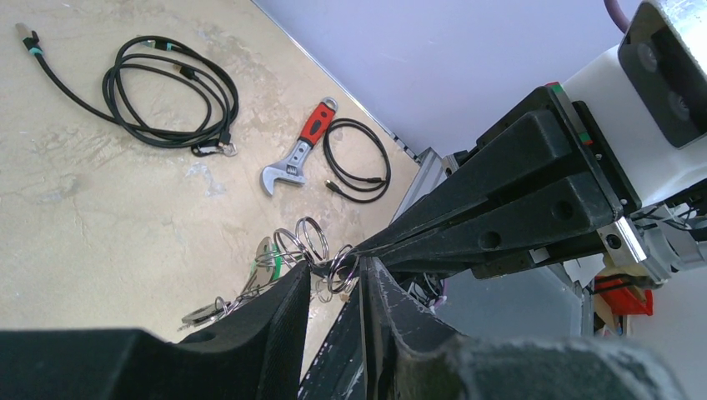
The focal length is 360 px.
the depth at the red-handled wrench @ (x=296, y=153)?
0.579 metres
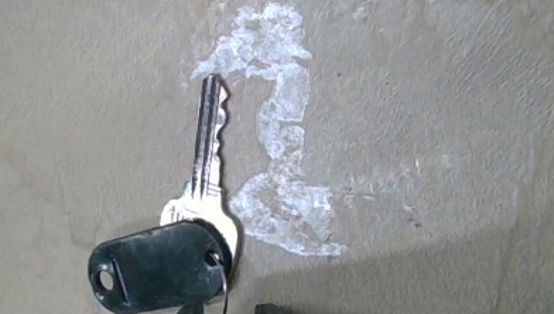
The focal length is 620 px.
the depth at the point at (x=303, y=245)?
0.143 metres
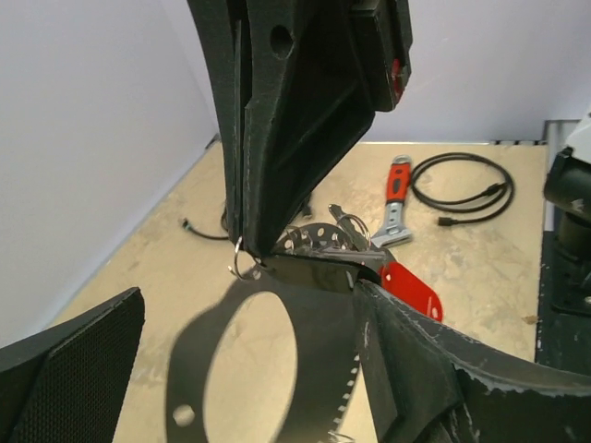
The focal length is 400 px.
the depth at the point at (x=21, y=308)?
0.649 metres
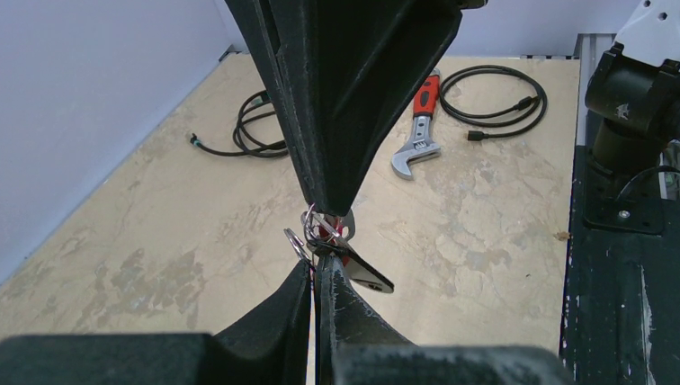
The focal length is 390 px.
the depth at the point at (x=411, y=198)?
0.493 metres
